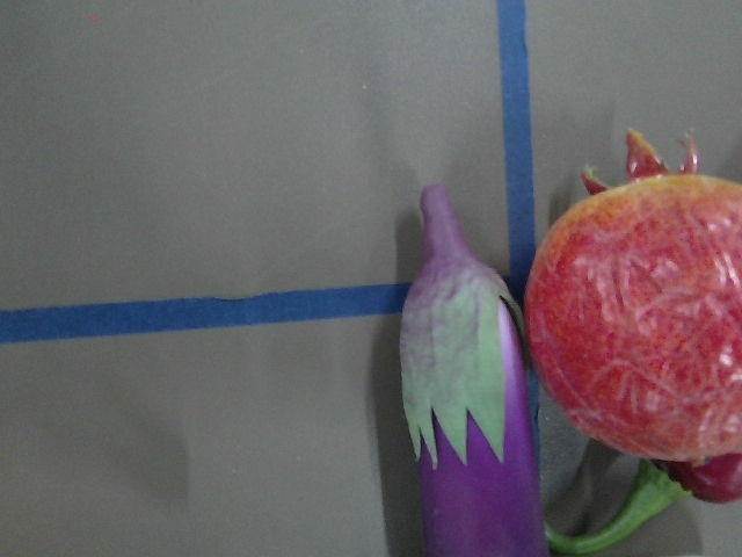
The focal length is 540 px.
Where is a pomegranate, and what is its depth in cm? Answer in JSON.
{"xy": [634, 287], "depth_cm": 13.0}
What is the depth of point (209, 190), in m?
0.164
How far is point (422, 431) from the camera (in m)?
0.156
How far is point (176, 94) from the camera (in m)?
0.160
